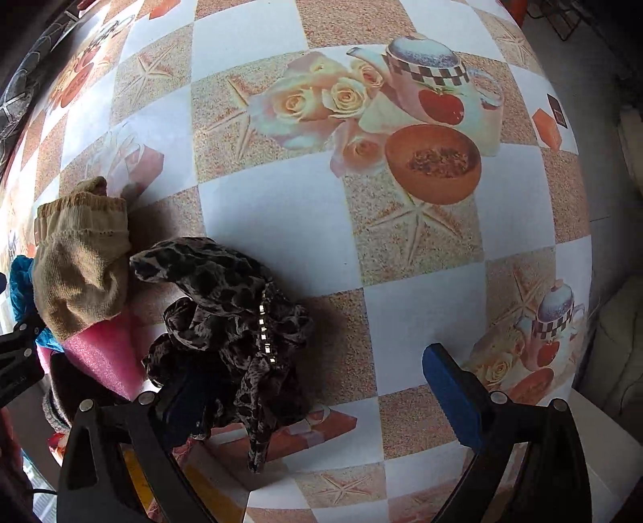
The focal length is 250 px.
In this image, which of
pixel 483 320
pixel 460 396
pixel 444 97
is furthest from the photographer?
pixel 483 320

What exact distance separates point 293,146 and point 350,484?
8.59 inches

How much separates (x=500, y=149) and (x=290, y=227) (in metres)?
0.121

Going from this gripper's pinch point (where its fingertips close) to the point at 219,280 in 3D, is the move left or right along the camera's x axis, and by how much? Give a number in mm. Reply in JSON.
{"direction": "left", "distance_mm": 39}

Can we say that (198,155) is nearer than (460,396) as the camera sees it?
No

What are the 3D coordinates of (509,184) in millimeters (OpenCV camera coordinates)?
(101, -49, 100)

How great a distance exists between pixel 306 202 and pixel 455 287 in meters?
0.082

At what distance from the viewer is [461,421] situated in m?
0.067

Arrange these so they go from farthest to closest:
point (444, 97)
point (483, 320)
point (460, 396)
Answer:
point (483, 320)
point (444, 97)
point (460, 396)

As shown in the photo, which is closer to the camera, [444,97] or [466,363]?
[444,97]

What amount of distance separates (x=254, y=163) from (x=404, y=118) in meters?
0.073

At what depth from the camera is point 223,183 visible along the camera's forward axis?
101 mm

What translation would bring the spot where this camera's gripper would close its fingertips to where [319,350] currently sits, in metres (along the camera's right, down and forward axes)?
(-0.003, -0.001, -0.015)

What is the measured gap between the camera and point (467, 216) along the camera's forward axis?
0.342ft

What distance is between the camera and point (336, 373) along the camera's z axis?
117 millimetres

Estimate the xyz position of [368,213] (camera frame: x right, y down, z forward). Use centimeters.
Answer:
(1.9, -2.7, 10.4)

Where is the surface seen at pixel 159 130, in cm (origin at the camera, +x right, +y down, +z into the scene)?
(-8.8, -7.7, 9.3)

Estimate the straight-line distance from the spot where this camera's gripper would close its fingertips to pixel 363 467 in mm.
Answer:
100

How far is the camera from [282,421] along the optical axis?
4.07 inches

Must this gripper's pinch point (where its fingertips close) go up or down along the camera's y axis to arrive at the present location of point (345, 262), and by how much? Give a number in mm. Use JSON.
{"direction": "up", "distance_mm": 42}

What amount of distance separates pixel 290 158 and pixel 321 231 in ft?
0.118

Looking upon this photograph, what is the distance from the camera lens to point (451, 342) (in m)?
0.115

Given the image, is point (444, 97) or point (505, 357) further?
point (505, 357)

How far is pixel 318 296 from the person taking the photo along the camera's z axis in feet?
0.361

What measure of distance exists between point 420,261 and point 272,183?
75mm

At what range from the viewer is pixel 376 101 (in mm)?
94

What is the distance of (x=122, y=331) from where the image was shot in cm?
9.7
